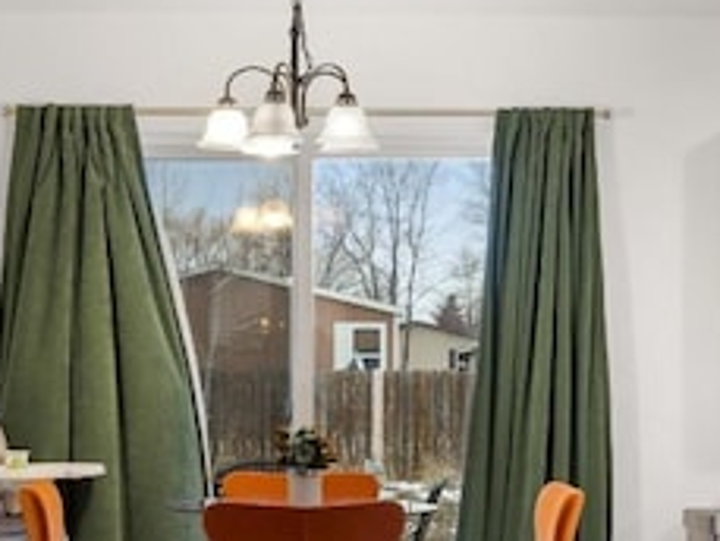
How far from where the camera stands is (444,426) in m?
6.66

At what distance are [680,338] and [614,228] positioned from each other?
484mm

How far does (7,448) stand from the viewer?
20.4ft

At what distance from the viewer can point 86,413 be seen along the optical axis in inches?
245

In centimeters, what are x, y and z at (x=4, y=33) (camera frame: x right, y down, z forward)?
(-133, -89, 650)

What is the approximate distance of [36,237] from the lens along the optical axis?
6.31 m

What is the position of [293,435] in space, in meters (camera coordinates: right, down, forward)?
(-0.19, 0.48, 4.98)

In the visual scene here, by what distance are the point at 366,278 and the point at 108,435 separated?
121 cm

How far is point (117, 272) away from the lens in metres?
6.32

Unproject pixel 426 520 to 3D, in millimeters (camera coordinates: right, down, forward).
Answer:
(251, 953, 6535)

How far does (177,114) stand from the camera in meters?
6.47

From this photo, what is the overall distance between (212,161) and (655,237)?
1.71 metres

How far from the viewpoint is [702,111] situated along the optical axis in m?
6.60

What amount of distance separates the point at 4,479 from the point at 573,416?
211cm

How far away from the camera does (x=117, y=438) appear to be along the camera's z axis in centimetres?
622

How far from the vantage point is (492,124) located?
660cm

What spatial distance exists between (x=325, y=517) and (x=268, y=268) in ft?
7.94

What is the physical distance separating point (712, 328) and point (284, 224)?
1.67 metres
